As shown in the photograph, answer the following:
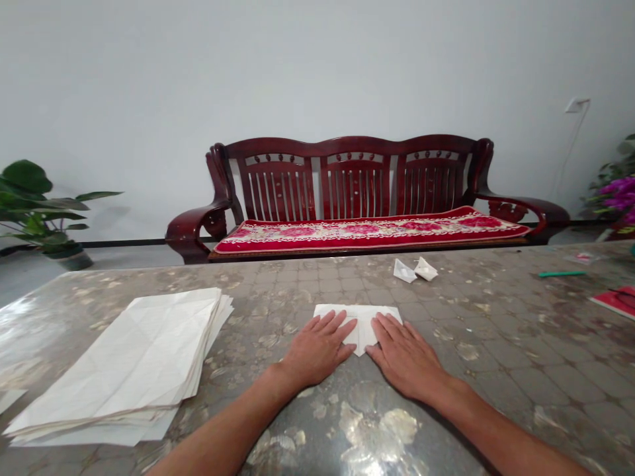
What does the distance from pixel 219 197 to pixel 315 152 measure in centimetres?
68.9

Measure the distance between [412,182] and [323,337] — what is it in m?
1.348

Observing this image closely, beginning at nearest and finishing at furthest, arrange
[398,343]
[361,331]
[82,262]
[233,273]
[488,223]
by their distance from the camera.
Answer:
1. [398,343]
2. [361,331]
3. [233,273]
4. [488,223]
5. [82,262]

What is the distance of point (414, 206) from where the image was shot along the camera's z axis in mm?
1397

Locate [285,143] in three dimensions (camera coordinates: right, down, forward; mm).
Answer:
(-188, -739, 1232)

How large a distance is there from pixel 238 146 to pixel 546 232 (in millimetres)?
1730

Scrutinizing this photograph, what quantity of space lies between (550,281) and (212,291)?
33.43 inches

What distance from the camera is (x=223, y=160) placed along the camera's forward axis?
123.7 cm

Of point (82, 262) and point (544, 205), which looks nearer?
point (544, 205)

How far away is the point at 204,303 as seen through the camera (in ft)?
1.549

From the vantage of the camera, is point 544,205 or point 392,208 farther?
point 392,208

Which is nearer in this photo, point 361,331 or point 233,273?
point 361,331

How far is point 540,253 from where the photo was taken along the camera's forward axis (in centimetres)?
63.7

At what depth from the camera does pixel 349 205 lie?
1386mm

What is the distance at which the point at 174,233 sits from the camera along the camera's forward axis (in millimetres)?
922

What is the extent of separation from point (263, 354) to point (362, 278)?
12.22 inches

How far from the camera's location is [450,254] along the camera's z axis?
0.658 metres

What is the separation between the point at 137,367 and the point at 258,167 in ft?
4.143

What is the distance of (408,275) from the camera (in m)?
0.530

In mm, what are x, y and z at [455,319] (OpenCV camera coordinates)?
(287, 225, 419)

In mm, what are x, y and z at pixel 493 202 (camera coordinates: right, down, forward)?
(1091, -289, 1214)

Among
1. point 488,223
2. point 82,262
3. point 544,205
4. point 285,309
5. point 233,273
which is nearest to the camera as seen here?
point 285,309

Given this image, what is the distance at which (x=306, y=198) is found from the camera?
4.470 feet
